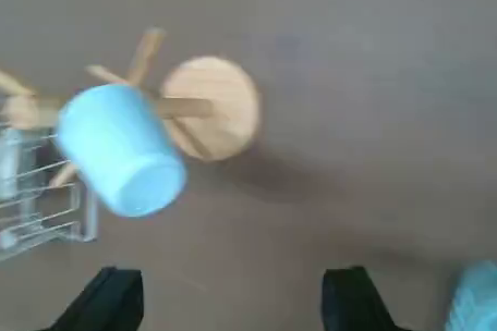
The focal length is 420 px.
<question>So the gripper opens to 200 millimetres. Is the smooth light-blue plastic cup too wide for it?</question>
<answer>No.</answer>
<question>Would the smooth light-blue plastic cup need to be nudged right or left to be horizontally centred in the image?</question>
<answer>Right.</answer>
